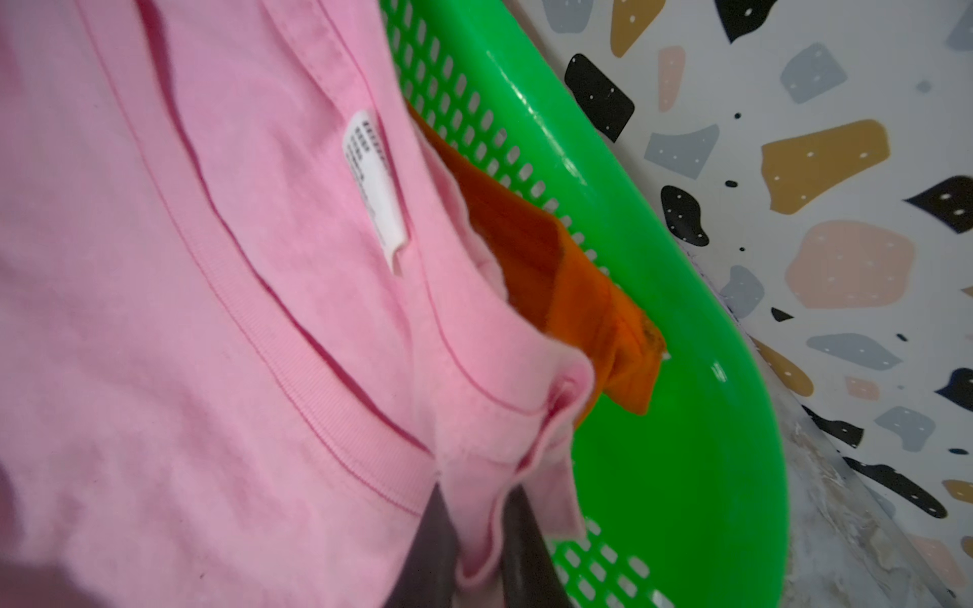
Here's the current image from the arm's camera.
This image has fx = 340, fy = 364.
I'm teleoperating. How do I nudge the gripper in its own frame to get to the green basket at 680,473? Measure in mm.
74 right, 22 down, 25 forward

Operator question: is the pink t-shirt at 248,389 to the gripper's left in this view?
Yes.

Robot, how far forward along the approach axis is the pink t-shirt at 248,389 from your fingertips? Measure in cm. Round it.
2

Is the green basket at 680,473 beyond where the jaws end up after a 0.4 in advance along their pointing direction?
Yes.

